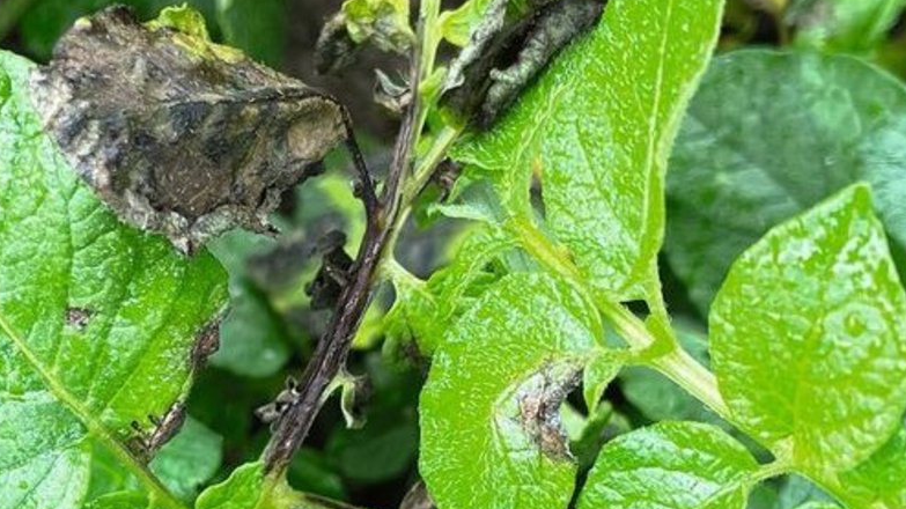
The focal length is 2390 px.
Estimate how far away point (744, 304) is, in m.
0.243
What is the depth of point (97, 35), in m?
0.275
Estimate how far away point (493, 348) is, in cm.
26.6
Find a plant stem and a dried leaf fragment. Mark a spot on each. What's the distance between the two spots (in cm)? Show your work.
Plant stem: pixel (370, 250), depth ≈ 28.6 cm
Dried leaf fragment: pixel (181, 125), depth ≈ 27.1 cm
Difference across the image ≈ 2.6 cm
Depth difference = 28.6 - 27.1 = 1.5 cm
Straight-line distance = sqrt(difference across the image^2 + depth difference^2) = sqrt(2.6^2 + 1.5^2) = 3.0 cm
